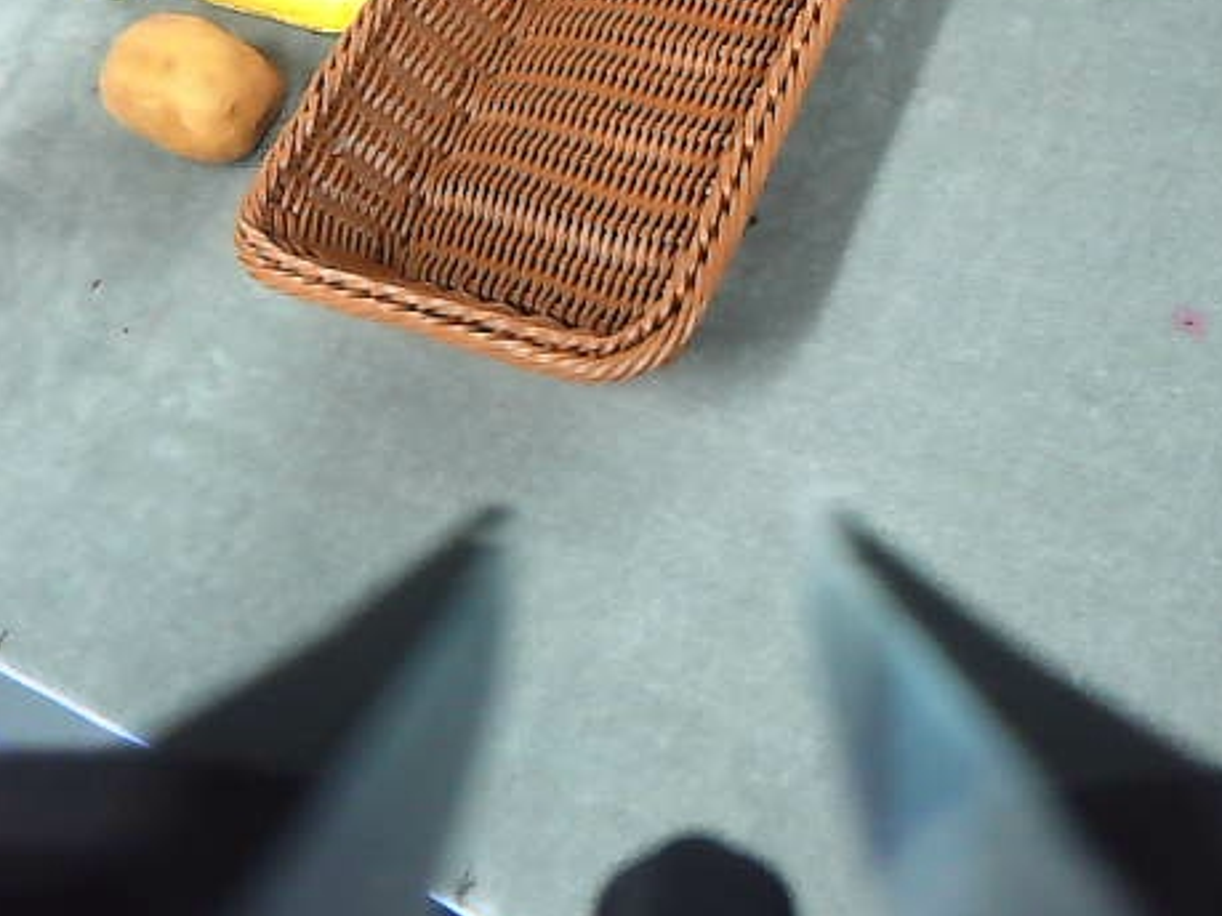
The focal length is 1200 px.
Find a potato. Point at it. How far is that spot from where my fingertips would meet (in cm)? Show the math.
Where the fingertips would meet: pixel (680, 528), depth ≈ 13.4 cm
Potato: pixel (190, 86), depth ≈ 50.9 cm
Forward = object depth - fingertip depth = 50.9 - 13.4 = 37.5 cm
Right of the fingertips ≈ -20.7 cm
Down from the fingertips ≈ -11.5 cm
Straight-line distance = sqrt(forward^2 + right^2 + down^2) = sqrt(37.5^2 + (-20.7)^2 + (-11.5)^2) = 44.4 cm
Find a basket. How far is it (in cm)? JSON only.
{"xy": [520, 166], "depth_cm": 48.5}
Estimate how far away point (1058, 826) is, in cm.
7.1
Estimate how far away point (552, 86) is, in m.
0.501
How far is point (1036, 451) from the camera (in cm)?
38.6
